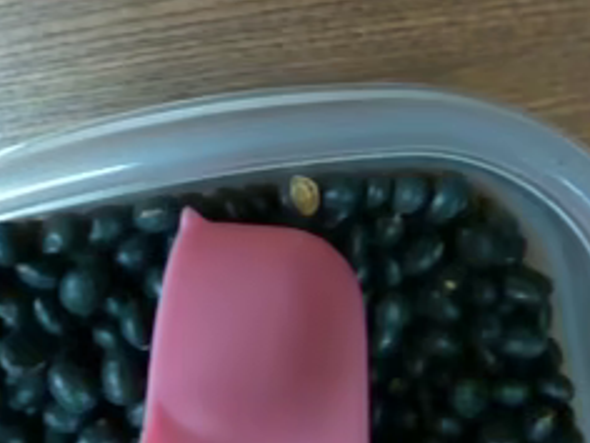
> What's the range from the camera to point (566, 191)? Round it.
In this image, the depth of point (566, 191) is roughly 5 inches.
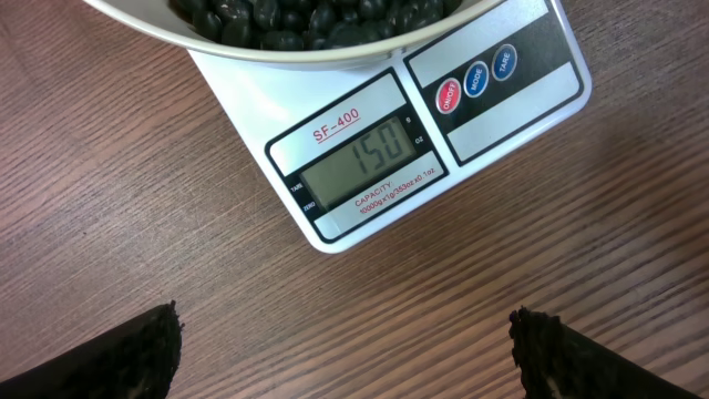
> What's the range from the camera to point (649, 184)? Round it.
In this image, the depth of point (649, 184) is roughly 7 inches.
